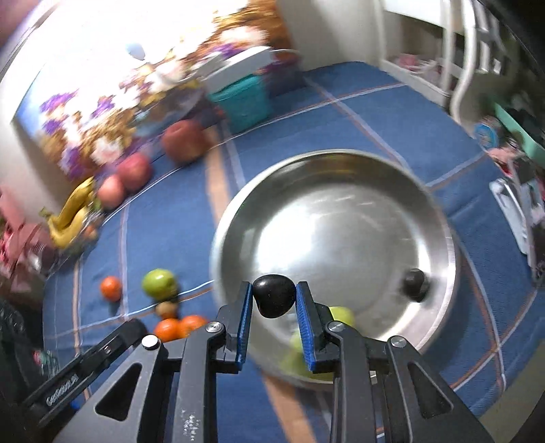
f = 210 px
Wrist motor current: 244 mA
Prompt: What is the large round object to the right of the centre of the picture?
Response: It is a shiny metal bowl.

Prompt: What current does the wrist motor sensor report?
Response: 244 mA

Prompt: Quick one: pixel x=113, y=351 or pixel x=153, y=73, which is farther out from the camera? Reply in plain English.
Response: Probably pixel x=153, y=73.

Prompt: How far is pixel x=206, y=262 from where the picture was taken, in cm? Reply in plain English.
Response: 23.4 centimeters from the camera.

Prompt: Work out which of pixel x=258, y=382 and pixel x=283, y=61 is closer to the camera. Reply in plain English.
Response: Looks like pixel x=258, y=382.

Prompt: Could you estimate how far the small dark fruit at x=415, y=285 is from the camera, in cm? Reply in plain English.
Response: It's 14.8 centimeters away.

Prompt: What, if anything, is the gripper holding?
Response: The gripper is holding a small, dark, rounded object between its black fingers.

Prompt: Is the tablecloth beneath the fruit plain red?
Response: No, it is blue with a plaid pattern.

